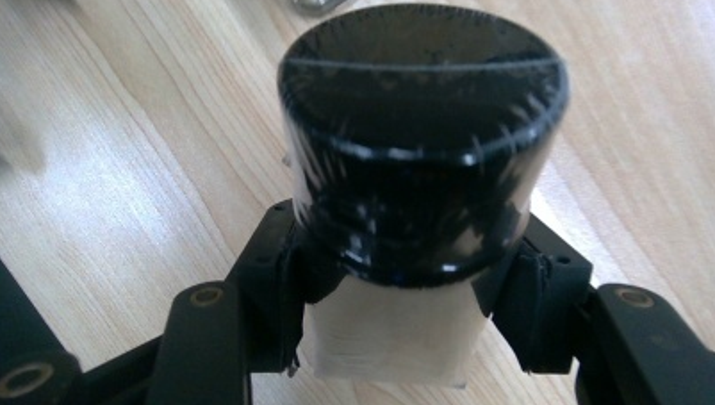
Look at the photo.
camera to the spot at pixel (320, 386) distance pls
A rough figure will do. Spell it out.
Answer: seventeen centimetres
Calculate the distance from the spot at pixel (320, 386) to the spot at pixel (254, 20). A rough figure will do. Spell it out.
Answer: sixteen centimetres
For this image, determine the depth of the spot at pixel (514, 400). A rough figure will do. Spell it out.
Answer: seventeen centimetres
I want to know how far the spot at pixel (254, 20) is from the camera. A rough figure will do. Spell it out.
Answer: sixteen centimetres
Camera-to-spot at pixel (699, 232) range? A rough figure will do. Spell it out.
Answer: sixteen centimetres
